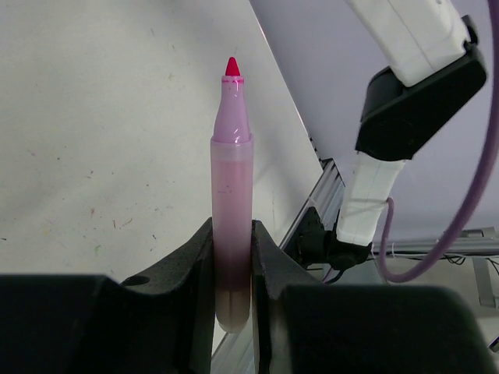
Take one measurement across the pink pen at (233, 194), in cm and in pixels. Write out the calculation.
Actual size ≈ 1.4 cm
Edge pixels: (212, 194), (252, 194)
Size in the image = 252 - 212 = 40 px
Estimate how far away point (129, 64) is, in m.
0.378
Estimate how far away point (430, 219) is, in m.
0.766
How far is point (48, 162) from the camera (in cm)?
29.2
